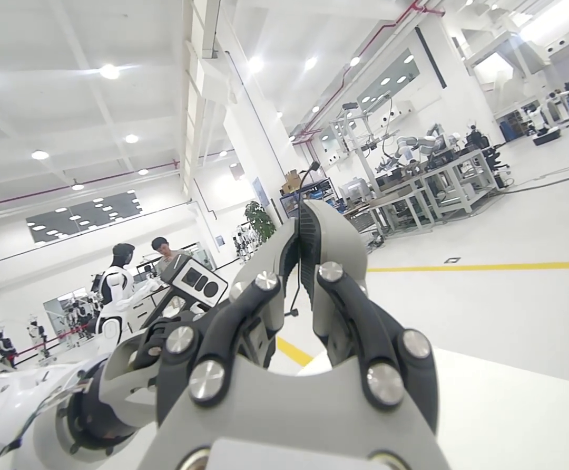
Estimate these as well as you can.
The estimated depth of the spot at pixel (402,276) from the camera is 2454 millimeters.
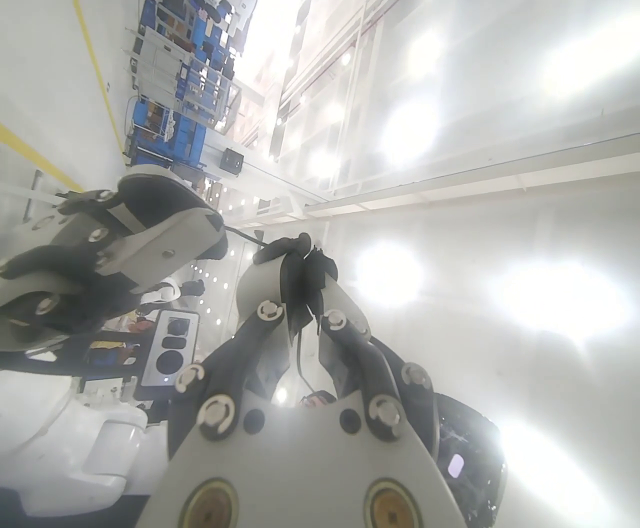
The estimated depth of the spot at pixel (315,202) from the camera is 8783 millimeters.
